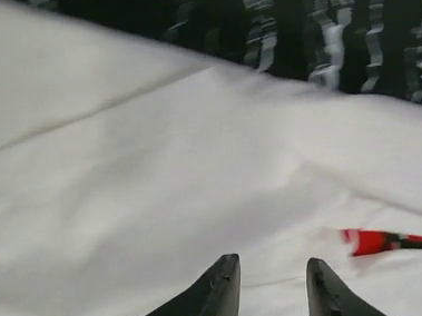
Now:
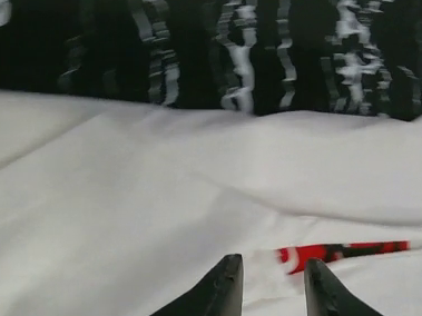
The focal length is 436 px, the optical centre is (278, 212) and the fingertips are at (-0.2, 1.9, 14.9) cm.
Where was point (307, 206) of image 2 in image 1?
[376, 191]
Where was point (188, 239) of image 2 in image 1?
[265, 206]
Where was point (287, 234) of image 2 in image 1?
[357, 215]
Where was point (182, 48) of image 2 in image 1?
[281, 19]
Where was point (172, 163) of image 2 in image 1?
[260, 128]
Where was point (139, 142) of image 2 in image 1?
[232, 104]
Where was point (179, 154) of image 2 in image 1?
[268, 120]
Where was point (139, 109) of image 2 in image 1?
[236, 71]
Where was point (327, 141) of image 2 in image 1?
[403, 130]
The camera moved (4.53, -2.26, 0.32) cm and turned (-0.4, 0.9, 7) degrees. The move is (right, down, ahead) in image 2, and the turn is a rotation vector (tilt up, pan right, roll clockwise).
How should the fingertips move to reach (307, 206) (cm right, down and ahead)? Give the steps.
Match in image 1: (376, 191)
Lens distortion: small
With the camera's turn undone = (376, 191) rotated by (0.4, -0.9, -7) degrees = (365, 177)
Parallax in x = 365 - 307 = 58 px
Pixels from centre = 365 - 278 = 87 px
Depth = (focal length · move right - pixels from centre · move ahead) / parallax = (436 · 4.53 - 87 · 0.32) / 58 = (1975.08 - 27.84) / 58 = 1947.24 / 58 = 33.6 cm
Right of the camera = (x - centre x) · depth / focal length = (307 - 278) · 33.6 / 436 = 2.2 cm
Down from the camera = (y - centre y) · depth / focal length = (206 - 212) · 33.6 / 436 = -0.5 cm
Offset = (right, down, depth) - fingertips = (2.2, -0.5, 33.6) - (-0.2, 1.9, 14.9) = (2.4, -2.4, 18.7) cm
If I closed now, would that point be between the fingertips? no
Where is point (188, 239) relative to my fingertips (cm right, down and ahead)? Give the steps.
Match in image 1: (265, 206)
Lens distortion: small
With the camera's turn undone = (265, 206) rotated by (0.4, -0.9, -7) degrees = (257, 205)
Parallax in x = 257 - 188 = 69 px
Pixels from centre = 257 - 278 = -21 px
Depth = (focal length · move right - pixels from centre · move ahead) / parallax = (436 · 4.53 - (-21) · 0.32) / 69 = (1975.08 - (-6.72)) / 69 = 1981.8 / 69 = 28.7 cm
Right of the camera = (x - centre x) · depth / focal length = (188 - 278) · 28.7 / 436 = -5.9 cm
Down from the camera = (y - centre y) · depth / focal length = (239 - 212) · 28.7 / 436 = 1.8 cm
Offset = (right, down, depth) - fingertips = (-5.9, 1.8, 28.7) - (-0.2, 1.9, 14.9) = (-5.7, -0.1, 13.8) cm
If I closed now, would that point be between the fingertips? no
